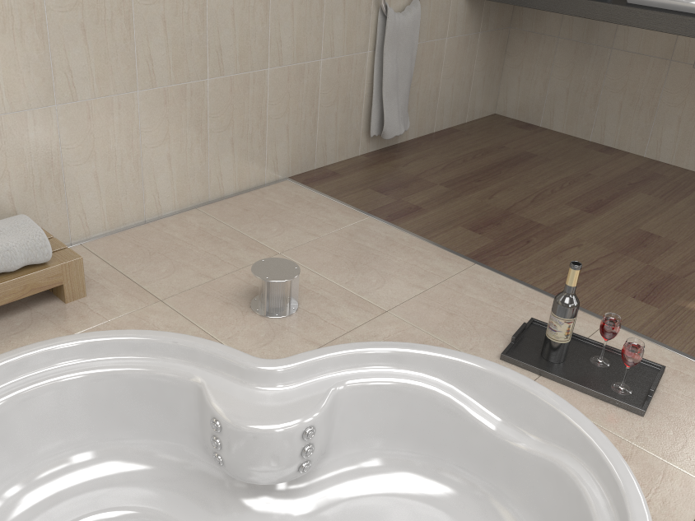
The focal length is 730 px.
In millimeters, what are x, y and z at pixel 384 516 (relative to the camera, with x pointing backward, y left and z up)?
(-2089, -103, -724)

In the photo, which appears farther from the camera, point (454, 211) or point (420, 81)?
point (420, 81)

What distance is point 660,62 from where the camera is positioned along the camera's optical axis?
3641 mm

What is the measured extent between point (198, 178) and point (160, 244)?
384 mm

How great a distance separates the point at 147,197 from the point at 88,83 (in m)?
0.50

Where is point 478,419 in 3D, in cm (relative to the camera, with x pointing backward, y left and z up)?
(-207, -37, -44)

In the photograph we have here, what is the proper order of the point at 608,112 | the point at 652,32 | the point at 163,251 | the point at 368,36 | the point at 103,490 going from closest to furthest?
the point at 103,490
the point at 163,251
the point at 368,36
the point at 652,32
the point at 608,112

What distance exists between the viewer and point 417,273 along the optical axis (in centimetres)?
254

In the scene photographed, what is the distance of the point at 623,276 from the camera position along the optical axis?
264 centimetres

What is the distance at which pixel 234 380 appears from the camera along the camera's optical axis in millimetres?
2013

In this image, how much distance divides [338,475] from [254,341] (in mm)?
469

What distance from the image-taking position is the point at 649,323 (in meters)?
2.37

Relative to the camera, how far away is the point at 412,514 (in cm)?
210

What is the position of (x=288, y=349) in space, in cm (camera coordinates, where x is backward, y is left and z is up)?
(-208, 17, -25)

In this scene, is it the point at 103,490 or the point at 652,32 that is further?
the point at 652,32

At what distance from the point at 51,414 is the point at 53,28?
1158mm

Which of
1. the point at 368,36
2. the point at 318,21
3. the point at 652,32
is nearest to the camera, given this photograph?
the point at 318,21

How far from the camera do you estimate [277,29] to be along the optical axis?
2865 millimetres

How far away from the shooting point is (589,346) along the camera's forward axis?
2.20m

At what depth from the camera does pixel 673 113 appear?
368cm

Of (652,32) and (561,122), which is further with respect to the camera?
(561,122)

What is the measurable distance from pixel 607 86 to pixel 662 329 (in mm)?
1928

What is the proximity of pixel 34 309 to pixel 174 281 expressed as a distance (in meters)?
0.43
